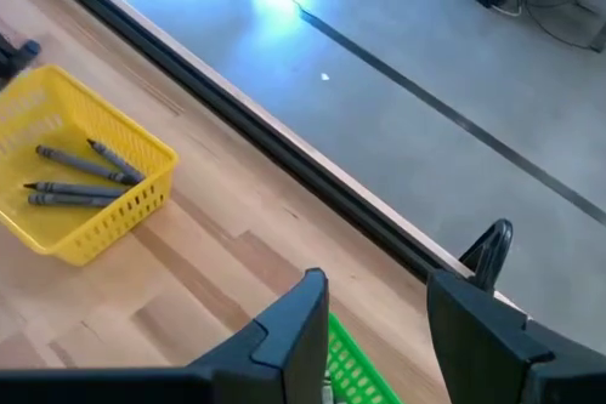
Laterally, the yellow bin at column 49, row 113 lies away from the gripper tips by 0.273 m to the left.
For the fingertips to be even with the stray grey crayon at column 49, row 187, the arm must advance 0.213 m.
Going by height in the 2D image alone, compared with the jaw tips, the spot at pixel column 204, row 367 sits lower.
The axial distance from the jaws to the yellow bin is 0.257 m.
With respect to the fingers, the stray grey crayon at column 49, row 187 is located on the left.
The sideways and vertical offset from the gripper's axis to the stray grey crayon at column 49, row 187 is 0.256 m to the left and 0.033 m down.
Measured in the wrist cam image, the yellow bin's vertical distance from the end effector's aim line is 0.022 m up.
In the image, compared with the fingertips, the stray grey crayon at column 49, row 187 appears higher.
